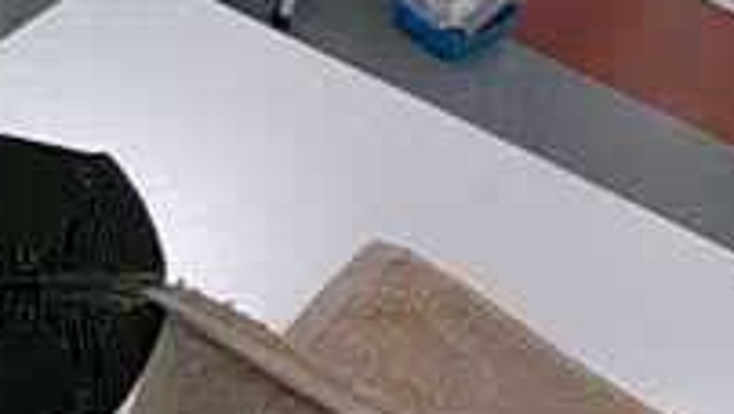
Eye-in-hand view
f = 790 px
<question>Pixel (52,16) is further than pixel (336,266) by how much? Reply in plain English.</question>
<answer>It's 59 mm farther away.</answer>
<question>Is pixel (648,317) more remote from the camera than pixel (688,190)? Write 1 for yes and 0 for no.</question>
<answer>0</answer>
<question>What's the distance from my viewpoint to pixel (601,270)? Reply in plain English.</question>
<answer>I'd say 417 mm.</answer>
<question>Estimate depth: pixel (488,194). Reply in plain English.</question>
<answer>432 mm.</answer>
